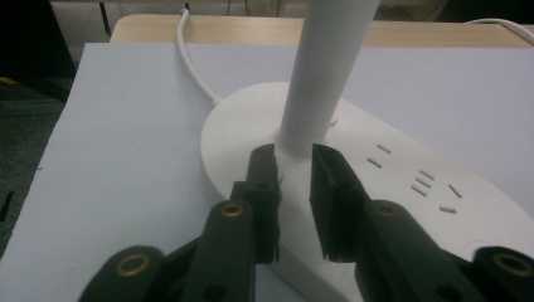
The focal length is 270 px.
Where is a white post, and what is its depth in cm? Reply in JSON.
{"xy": [338, 20], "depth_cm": 8.5}
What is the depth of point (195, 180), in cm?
15.9
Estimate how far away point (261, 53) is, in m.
0.249
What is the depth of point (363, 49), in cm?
27.5
